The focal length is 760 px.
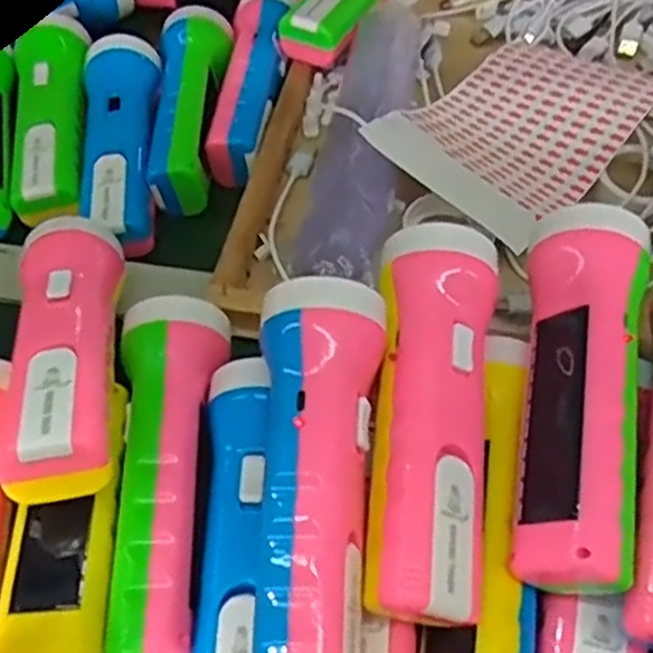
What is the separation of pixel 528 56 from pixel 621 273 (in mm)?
281

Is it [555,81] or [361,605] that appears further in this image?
[555,81]

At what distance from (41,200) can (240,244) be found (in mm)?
128

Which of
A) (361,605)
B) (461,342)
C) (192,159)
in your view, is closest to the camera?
(361,605)

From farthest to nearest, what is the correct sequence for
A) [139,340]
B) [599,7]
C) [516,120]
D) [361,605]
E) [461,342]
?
[599,7]
[516,120]
[139,340]
[461,342]
[361,605]

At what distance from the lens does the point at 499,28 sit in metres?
0.575

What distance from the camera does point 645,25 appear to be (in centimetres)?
58.4

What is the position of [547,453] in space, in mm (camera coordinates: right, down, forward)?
(94, 54, 325)

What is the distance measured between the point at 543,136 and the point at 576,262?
186mm

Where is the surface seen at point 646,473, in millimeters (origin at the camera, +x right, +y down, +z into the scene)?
(125, 57, 299)

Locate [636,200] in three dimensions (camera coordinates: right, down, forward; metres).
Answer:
(0.185, -0.075, 0.458)

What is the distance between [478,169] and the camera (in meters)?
0.475

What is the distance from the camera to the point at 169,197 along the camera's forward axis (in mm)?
470

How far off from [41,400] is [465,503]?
6.73 inches

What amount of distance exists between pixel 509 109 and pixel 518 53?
0.066 meters

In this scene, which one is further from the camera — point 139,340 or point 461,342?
point 139,340

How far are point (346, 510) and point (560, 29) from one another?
44.7 centimetres

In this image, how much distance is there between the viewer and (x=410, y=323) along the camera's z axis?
323 millimetres

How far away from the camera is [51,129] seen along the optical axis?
1.575ft

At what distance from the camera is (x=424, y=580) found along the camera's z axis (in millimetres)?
271

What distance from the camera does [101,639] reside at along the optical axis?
29.0 centimetres

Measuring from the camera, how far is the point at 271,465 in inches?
11.33

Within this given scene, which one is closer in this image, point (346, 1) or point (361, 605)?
point (361, 605)
